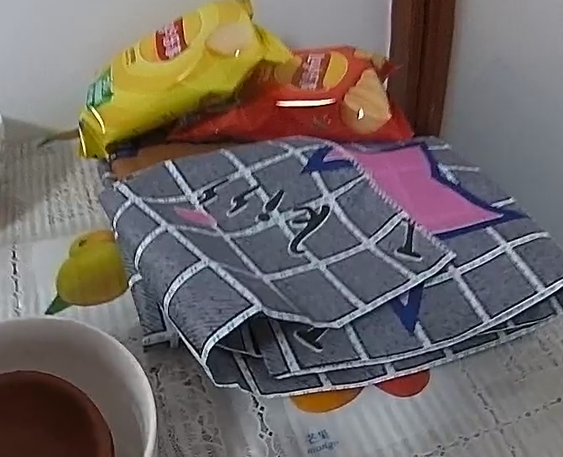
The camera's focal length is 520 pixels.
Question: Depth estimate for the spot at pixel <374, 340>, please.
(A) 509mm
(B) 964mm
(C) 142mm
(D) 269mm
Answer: (D) 269mm

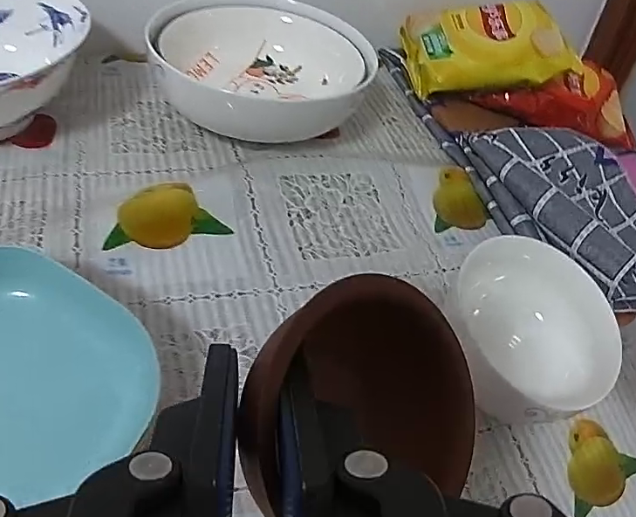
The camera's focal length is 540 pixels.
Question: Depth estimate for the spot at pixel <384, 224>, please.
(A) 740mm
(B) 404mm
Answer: (B) 404mm

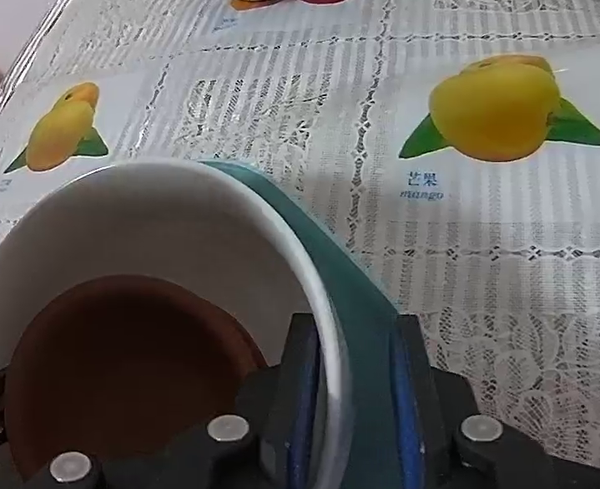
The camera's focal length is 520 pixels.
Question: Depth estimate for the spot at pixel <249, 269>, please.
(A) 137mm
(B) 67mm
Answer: (A) 137mm

